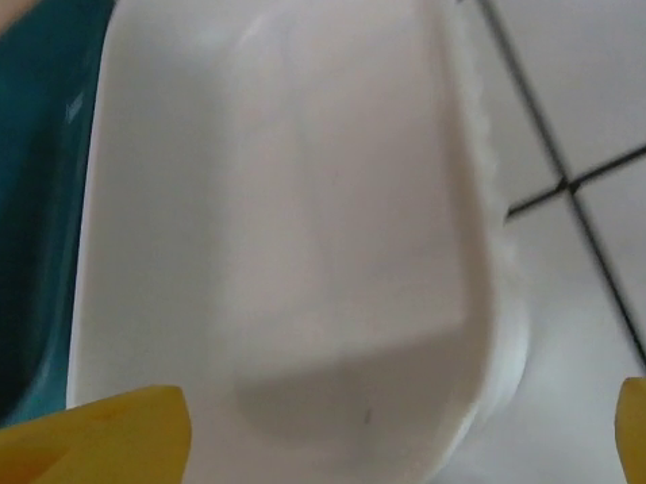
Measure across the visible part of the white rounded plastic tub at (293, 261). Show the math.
True size ≈ 16.5 cm
Edge pixels: (85, 206), (503, 206)
Size in pixels = 503 − 85 = 418 px
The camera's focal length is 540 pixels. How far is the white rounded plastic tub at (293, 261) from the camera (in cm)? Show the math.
Distance = focal length × true size ÷ size in pixels = 540 × 16.5 ÷ 418 = 21.3 cm
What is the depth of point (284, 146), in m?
0.255
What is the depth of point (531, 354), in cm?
17.1
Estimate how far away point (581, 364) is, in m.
0.162
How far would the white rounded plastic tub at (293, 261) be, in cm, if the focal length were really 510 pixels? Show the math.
Distance = focal length × true size ÷ size in pixels = 510 × 16.5 ÷ 418 = 20.1 cm
